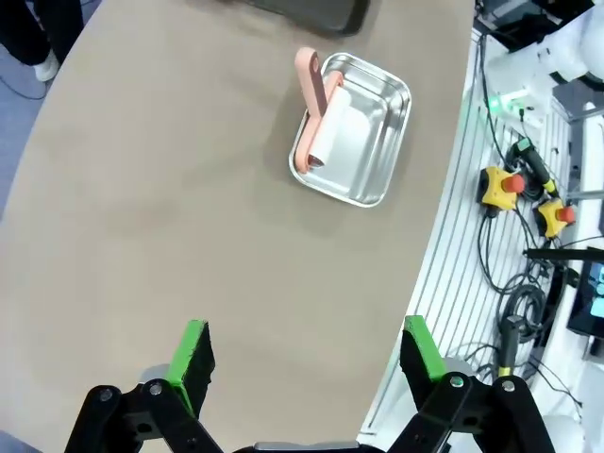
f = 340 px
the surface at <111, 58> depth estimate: 38.2 cm.
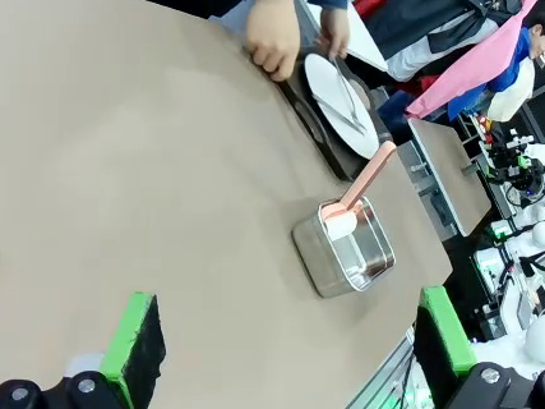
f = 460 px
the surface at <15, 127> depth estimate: 35.4 cm.
